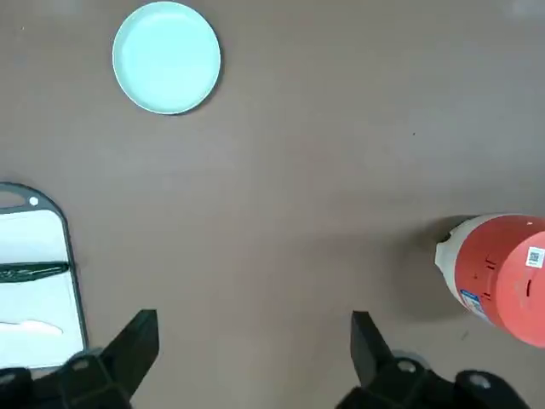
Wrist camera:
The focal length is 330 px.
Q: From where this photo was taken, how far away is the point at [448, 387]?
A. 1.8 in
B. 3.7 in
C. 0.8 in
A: B
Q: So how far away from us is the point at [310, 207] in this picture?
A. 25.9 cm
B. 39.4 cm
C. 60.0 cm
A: C
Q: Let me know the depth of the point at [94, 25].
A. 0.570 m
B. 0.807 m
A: A
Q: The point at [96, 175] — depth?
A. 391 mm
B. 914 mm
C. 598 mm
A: C
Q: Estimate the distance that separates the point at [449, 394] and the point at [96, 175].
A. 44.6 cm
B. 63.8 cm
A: B
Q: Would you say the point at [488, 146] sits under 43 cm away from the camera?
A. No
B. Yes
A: A
